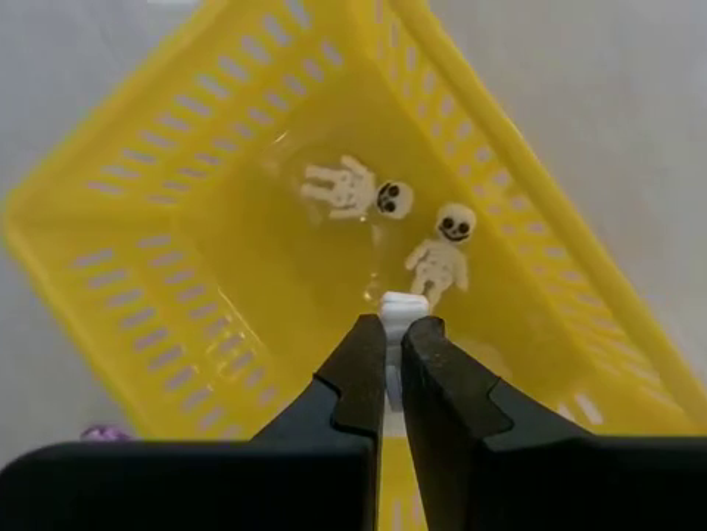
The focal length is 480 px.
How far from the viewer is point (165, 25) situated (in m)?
0.163

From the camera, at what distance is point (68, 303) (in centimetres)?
12.0

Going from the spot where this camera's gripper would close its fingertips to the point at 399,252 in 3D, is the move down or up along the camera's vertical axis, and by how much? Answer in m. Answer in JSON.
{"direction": "up", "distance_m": 0.022}

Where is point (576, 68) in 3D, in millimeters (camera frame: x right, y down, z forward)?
(67, -59, 142)

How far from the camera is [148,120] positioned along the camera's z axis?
11.8 centimetres

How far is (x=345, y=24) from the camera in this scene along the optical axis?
123 millimetres

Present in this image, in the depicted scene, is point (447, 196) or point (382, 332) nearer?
point (382, 332)

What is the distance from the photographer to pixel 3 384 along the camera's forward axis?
0.196 metres

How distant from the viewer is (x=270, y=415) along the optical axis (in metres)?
0.154

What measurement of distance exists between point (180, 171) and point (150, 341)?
0.169ft

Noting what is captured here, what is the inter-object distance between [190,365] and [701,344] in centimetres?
15.5

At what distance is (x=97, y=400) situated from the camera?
18.9 cm

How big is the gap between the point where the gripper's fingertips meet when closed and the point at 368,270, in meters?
0.050

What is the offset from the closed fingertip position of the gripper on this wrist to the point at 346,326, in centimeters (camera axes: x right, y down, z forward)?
(-1.3, 0.2, 5.1)

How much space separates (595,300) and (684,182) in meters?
0.064

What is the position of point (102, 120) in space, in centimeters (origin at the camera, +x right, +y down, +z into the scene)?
(-5.9, -3.4, 11.2)

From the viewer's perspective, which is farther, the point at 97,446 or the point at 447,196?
the point at 447,196

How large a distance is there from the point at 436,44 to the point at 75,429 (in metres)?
0.195

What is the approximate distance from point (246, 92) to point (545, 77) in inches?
3.50

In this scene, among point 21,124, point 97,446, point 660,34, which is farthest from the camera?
point 21,124

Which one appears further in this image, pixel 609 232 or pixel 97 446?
pixel 609 232

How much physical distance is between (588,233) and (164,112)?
0.103m

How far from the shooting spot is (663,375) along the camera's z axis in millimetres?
100

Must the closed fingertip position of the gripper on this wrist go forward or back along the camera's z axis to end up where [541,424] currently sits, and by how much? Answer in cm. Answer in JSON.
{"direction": "back", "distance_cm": 4.7}

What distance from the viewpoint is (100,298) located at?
5.04 inches

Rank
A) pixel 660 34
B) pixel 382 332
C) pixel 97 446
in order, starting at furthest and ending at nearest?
1. pixel 660 34
2. pixel 382 332
3. pixel 97 446

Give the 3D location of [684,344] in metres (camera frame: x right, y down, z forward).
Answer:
(0.102, 0.024, 0.146)
